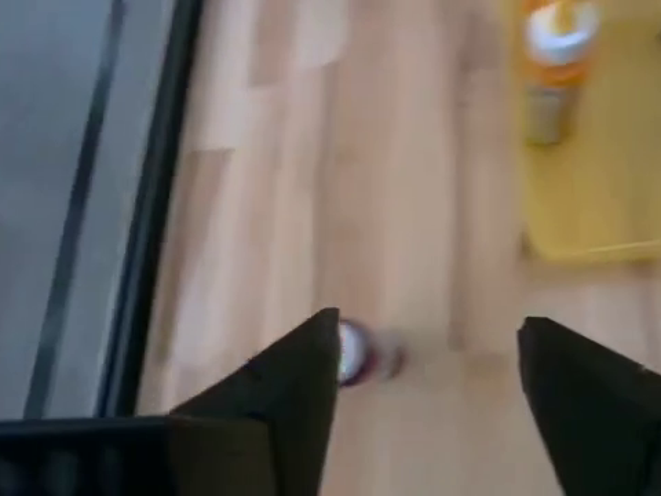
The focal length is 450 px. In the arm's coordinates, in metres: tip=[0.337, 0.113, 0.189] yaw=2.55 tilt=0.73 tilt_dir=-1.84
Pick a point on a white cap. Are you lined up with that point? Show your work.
White cap: pixel (557, 48)
Spot straight below the gripper: (492, 376)
Offset right in the image ≈ 0.049 m
Offset up in the image ≈ 0.142 m
Image right, in the arm's axes = (cos(yaw), sin(yaw)) = (cos(2.55), sin(2.55)) = (-0.830, 0.558)
Image up, in the arm's axes = (-sin(yaw), cos(yaw)) = (-0.558, -0.830)
Move = offset right * image right + offset up * image up = 0.049 * (-0.830, 0.558) + 0.142 * (-0.558, -0.830) = (-0.120, -0.091) m
New position = tip + move = (0.337, 0.113) + (-0.120, -0.091) = (0.217, 0.022) m
Length of the move = sqrt((-0.120)^2 + (-0.091)^2) = 0.151 m
Lined up (within 0.02 m)? 0.151 >= 0.02, so no
